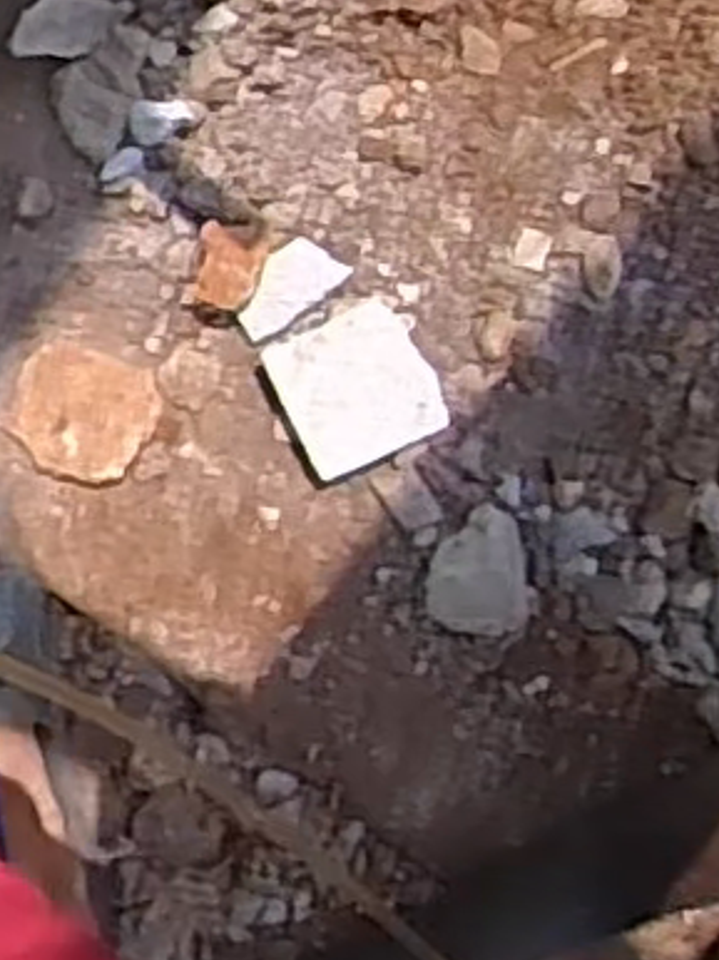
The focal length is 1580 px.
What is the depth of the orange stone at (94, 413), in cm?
76.3
